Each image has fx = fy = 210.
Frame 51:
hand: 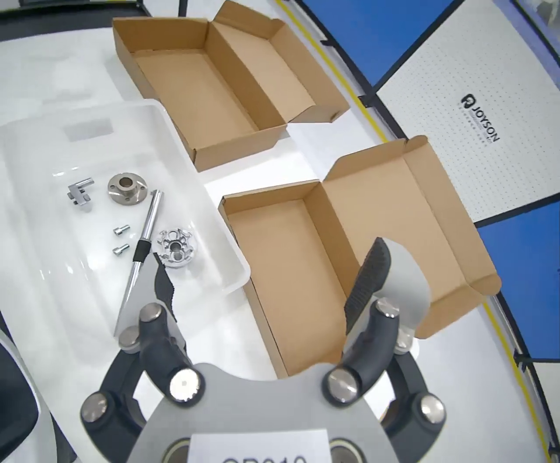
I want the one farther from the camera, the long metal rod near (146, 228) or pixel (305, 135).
pixel (305, 135)

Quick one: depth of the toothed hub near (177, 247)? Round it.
33 cm

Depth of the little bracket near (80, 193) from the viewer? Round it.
30 cm

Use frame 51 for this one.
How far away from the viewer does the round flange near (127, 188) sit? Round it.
32 cm

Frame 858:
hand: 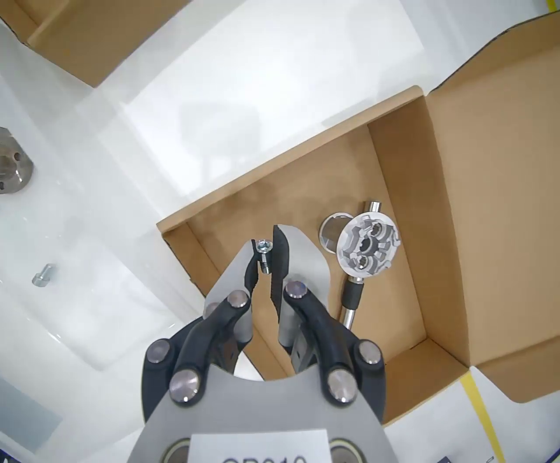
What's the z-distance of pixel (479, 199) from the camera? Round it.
17 cm

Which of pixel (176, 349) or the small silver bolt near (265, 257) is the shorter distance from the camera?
pixel (176, 349)

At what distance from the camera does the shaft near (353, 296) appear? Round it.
24 cm

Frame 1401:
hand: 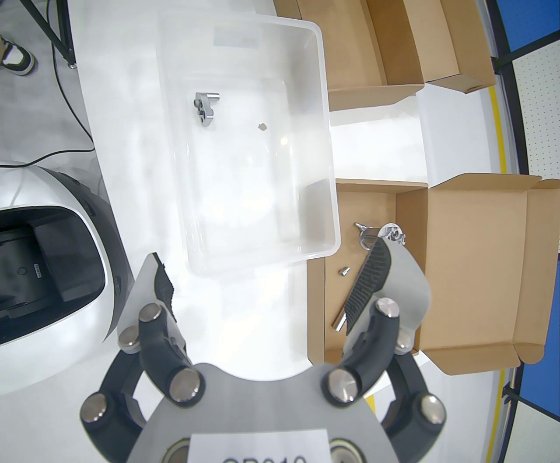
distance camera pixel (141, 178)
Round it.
30 cm

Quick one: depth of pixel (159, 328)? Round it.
7 cm

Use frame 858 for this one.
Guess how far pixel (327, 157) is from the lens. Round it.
21 cm

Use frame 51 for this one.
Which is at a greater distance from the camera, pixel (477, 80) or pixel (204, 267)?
pixel (477, 80)

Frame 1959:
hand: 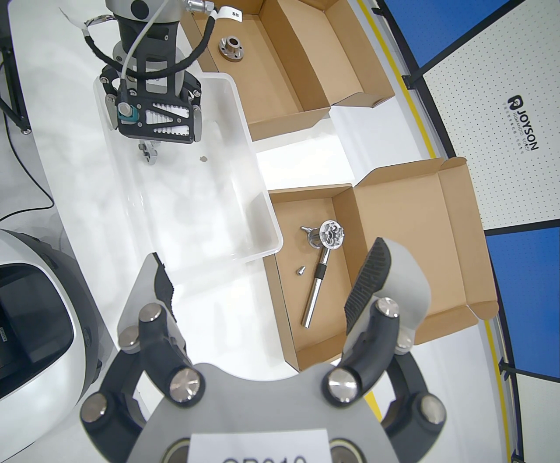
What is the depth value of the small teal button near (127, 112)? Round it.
18 cm

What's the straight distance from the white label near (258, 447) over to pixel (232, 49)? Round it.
59 cm

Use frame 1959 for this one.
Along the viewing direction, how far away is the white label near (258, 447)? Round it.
5 cm

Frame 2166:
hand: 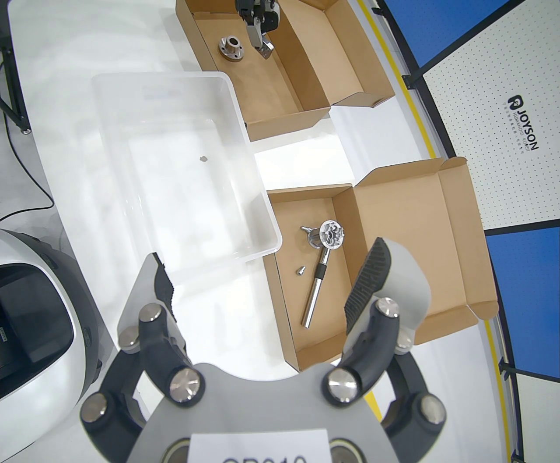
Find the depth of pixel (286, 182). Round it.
46 cm

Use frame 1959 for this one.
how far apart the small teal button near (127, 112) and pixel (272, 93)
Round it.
39 cm

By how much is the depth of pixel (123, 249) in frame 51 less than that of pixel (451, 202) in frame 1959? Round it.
14 cm

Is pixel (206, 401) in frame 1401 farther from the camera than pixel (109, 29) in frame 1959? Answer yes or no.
no

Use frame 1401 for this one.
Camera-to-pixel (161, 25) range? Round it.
21 cm

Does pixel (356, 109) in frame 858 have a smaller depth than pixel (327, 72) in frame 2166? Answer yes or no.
yes

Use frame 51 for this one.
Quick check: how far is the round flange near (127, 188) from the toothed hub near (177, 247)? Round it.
12 cm

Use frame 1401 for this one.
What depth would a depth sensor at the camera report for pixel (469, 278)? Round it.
38 cm

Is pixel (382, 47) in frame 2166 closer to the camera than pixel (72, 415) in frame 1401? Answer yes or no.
no

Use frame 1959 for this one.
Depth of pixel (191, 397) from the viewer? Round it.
5 cm

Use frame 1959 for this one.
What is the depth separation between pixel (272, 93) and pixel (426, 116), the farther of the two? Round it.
98 cm

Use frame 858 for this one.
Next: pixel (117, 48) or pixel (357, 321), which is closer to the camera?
pixel (117, 48)

